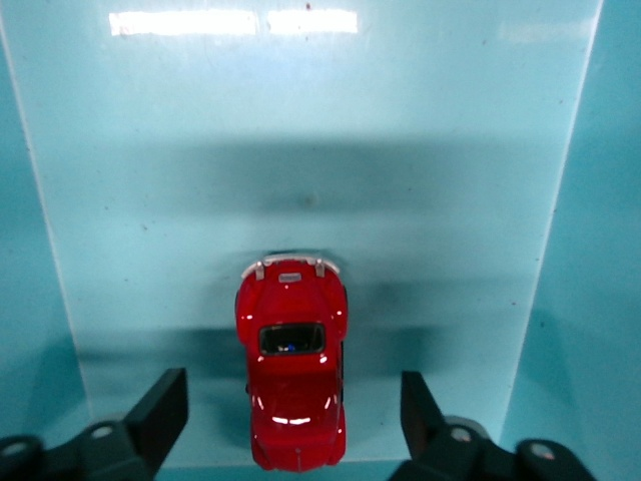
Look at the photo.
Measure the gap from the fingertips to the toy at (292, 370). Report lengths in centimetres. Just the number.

2.6

